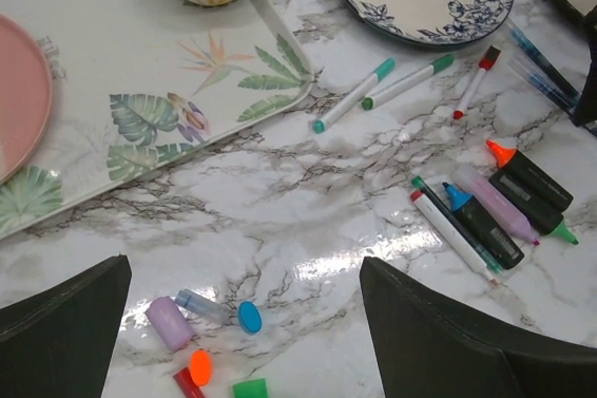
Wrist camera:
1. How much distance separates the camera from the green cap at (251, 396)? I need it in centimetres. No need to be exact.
Approximately 32 cm
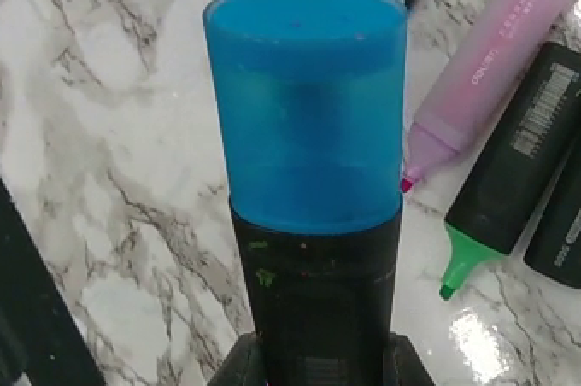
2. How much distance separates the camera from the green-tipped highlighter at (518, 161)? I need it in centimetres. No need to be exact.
Approximately 24 cm
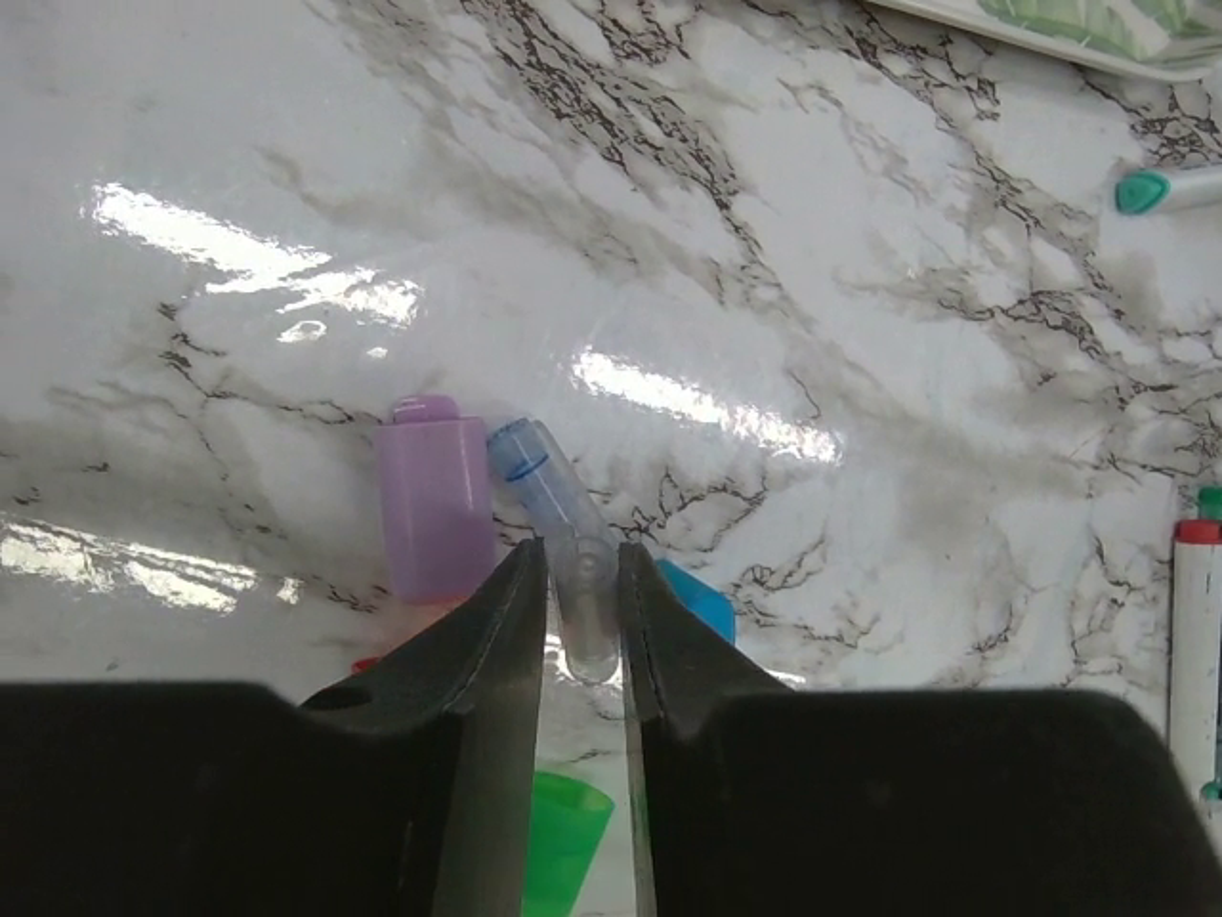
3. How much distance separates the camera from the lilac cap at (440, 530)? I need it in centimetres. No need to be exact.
Approximately 16 cm
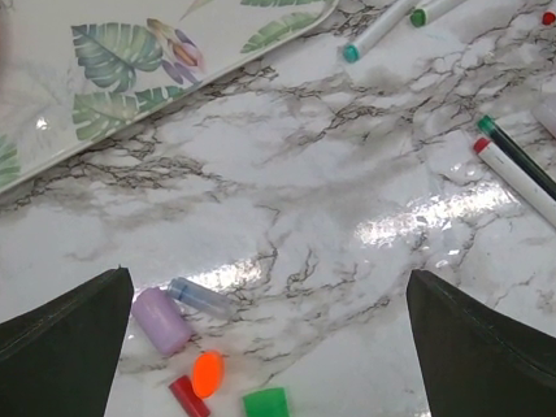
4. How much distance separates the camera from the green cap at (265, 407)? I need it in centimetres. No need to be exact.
Approximately 31 cm
